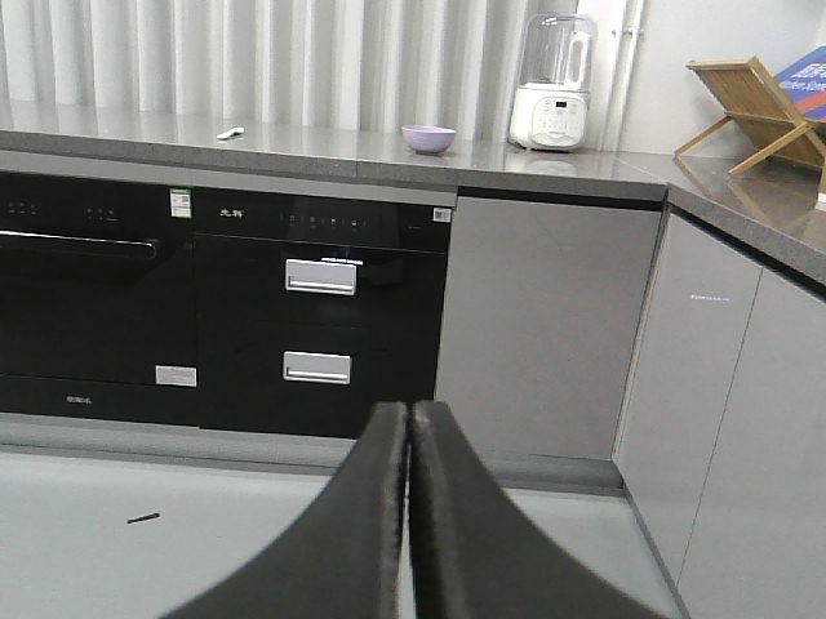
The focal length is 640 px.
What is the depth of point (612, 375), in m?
1.570
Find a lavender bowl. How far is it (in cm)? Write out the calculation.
Position in the image: (427, 139)
Opposite edges: (404, 139), (453, 139)
Size in the image = 453 - 404 = 49 px
Actual size ≈ 11.8 cm
Depth = focal length · actual size / size in the image = 640 · 11.8 / 49 = 154.1 cm
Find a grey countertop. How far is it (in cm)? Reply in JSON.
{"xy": [322, 159], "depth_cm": 139.6}
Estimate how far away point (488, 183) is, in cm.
140.8
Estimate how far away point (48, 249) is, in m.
1.480
